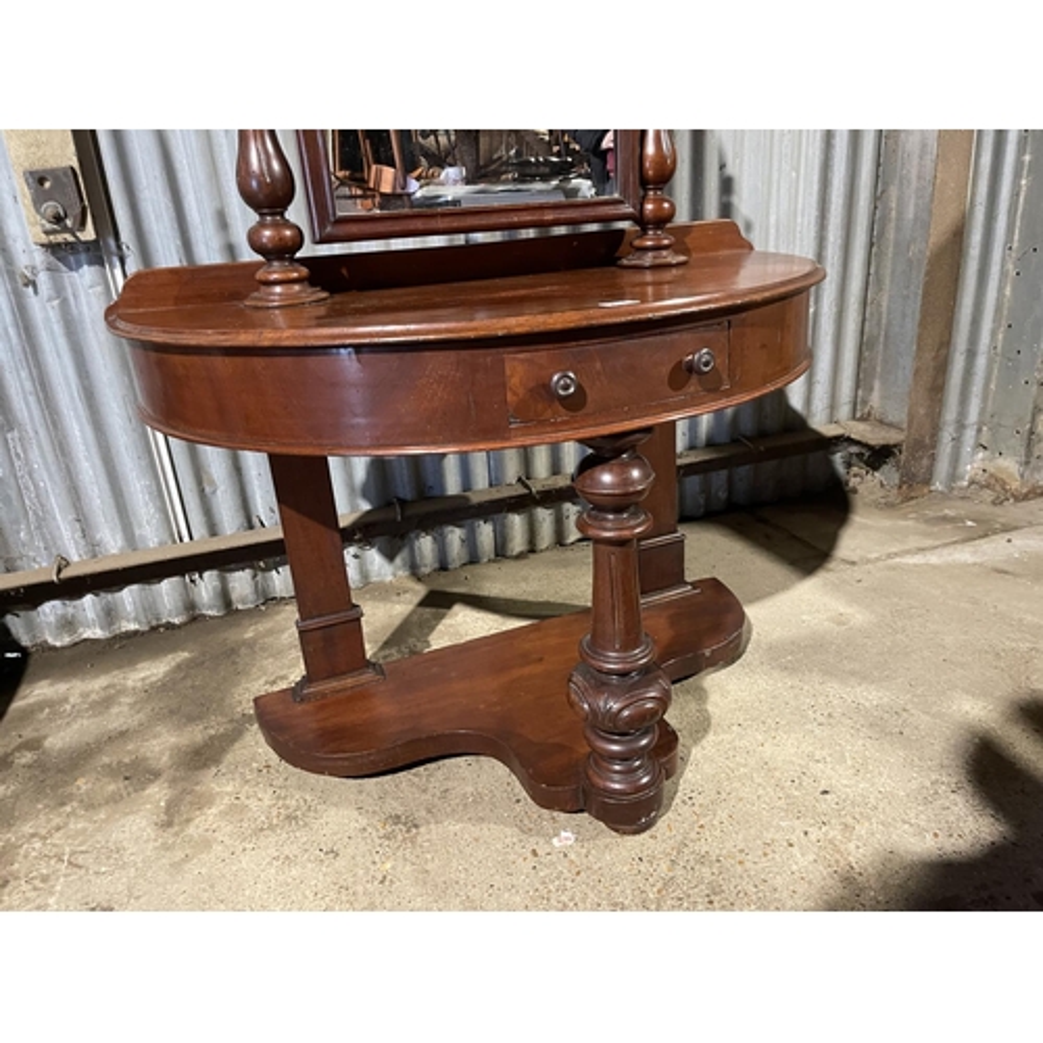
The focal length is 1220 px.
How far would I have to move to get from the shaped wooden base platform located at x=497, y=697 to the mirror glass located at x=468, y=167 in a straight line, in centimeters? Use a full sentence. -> Measured point to point, the shaped wooden base platform located at x=497, y=697 and the mirror glass located at x=468, y=167 are 88.5 cm apart.
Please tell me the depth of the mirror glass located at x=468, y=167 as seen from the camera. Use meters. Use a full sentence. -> The depth of the mirror glass located at x=468, y=167 is 1.931 m.
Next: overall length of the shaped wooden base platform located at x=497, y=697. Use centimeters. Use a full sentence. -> The overall length of the shaped wooden base platform located at x=497, y=697 works out to 82.9 cm.
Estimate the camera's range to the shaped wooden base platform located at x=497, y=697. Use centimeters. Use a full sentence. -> The shaped wooden base platform located at x=497, y=697 appears at a camera distance of 211.1 cm.
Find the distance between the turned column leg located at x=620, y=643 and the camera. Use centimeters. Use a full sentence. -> From the viewpoint of this photo, the turned column leg located at x=620, y=643 is 178.0 cm away.
